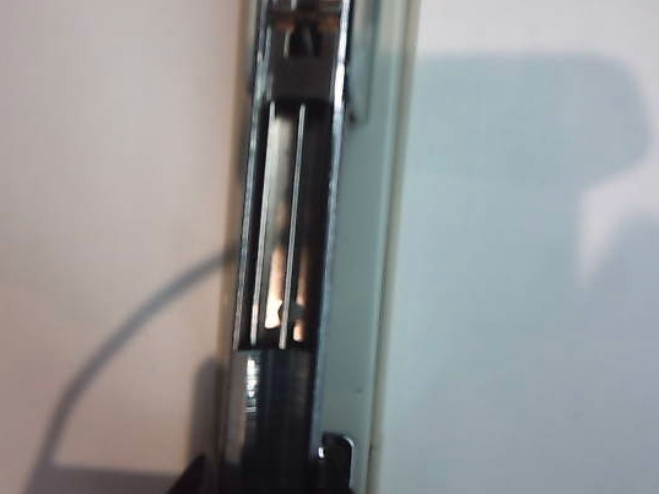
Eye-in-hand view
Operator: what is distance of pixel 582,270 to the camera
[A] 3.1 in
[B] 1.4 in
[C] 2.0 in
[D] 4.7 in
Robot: D
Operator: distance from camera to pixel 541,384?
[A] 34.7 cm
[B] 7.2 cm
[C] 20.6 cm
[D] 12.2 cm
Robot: D
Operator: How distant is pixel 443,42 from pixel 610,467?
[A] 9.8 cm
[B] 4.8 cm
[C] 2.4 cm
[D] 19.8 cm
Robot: A
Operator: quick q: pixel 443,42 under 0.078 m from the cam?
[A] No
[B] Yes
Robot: A
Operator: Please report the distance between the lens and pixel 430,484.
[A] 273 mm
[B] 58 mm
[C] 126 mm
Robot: C
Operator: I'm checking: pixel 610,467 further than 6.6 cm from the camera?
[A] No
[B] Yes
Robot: B
